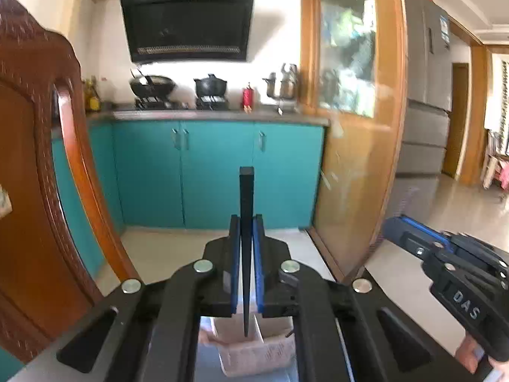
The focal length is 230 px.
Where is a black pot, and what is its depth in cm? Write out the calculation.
Pixel: (207, 87)
Edges: (195, 85), (226, 84)
Size in the image = sqrt((226 - 195)^2 + (85 - 84)^2) = 31 px
Real size: about 19.9 cm
Distance from the camera = focal length * real size / size in the image = 230 * 19.9 / 31 = 147.6 cm
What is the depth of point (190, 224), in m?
1.428
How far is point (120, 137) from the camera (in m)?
1.205
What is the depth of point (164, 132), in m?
1.235
